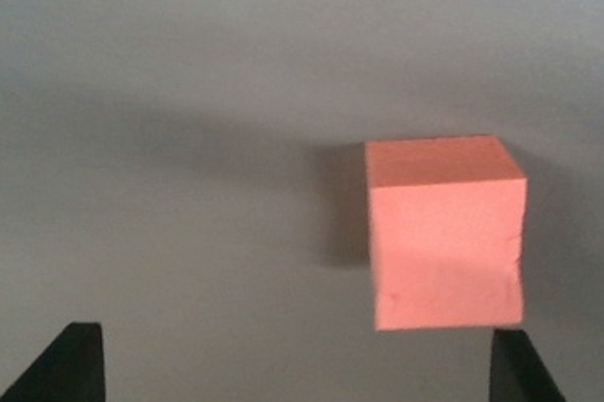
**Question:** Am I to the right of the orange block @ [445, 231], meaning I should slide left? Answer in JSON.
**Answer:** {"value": false}

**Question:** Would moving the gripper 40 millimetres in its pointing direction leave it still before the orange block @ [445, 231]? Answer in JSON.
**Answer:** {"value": true}

